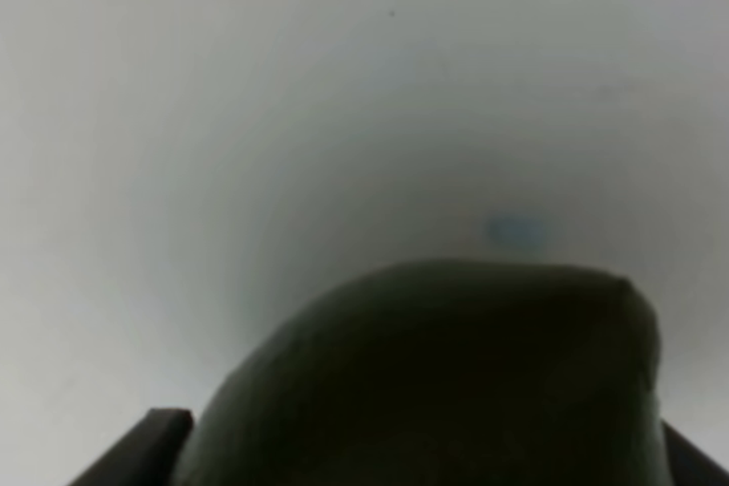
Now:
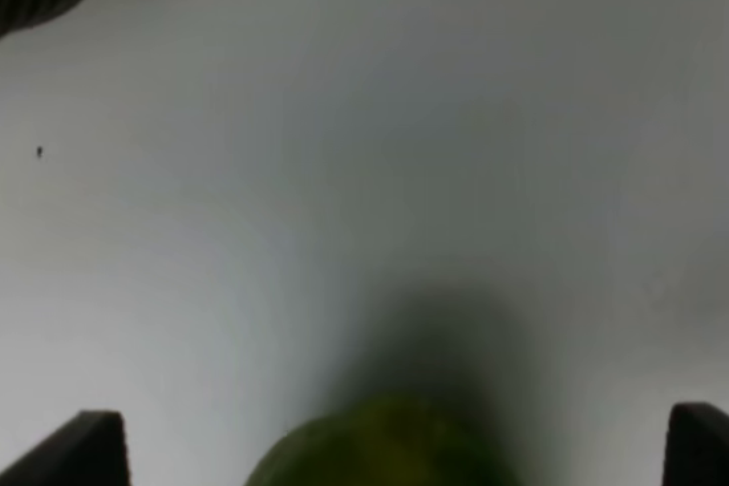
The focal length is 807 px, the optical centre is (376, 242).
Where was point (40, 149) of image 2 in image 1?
out of view
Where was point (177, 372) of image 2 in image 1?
out of view
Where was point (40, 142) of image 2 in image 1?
out of view
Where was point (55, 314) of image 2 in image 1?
out of view
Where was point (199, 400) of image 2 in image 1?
out of view
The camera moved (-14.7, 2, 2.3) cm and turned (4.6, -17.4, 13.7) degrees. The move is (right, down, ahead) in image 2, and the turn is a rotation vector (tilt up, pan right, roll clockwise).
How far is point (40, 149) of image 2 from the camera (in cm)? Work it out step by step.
Same point in image 1: out of view, so can't triangulate
Estimated depth ≈ 16.9 cm
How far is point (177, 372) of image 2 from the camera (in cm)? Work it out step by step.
Same point in image 1: out of view, so can't triangulate
Estimated depth ≈ 17.5 cm
